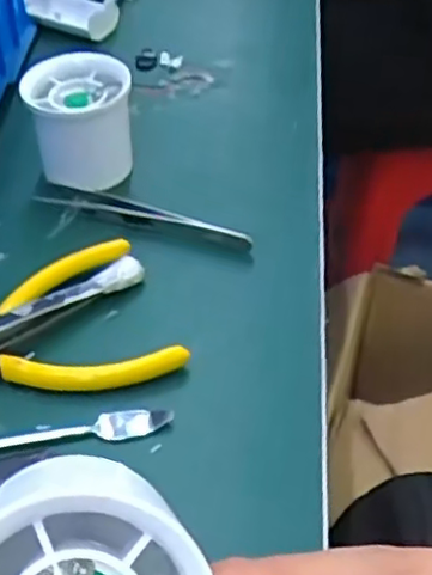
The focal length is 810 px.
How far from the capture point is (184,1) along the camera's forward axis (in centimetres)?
63.6

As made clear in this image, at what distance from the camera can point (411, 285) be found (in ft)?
3.272

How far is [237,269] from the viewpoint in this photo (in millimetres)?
398

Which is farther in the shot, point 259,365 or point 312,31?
point 312,31

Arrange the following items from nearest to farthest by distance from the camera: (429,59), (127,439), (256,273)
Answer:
(127,439) → (256,273) → (429,59)

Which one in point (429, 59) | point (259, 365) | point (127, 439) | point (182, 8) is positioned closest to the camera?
point (127, 439)

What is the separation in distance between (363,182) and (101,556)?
93.1cm

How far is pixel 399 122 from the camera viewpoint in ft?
3.165

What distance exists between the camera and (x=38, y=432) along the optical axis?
1.052ft

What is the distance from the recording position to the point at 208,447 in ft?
1.073

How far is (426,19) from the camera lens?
0.813m

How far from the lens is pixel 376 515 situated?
2.130 feet

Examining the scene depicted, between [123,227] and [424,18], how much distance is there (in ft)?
1.720

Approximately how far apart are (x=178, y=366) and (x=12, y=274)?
10.6 centimetres

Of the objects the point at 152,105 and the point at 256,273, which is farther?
the point at 152,105

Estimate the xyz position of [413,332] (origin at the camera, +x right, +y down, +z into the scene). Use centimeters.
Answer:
(24.3, 5.8, 102.7)

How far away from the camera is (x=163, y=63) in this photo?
0.529m

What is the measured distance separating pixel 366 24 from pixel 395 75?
2.74 inches

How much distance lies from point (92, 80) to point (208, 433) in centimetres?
20.6

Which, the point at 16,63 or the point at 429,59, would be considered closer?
the point at 16,63

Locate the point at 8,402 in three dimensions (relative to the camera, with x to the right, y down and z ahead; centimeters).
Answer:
(-8.8, 4.9, 33.2)

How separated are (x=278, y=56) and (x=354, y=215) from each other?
602mm

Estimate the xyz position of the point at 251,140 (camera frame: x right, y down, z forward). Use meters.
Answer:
(0.020, -0.084, 0.475)
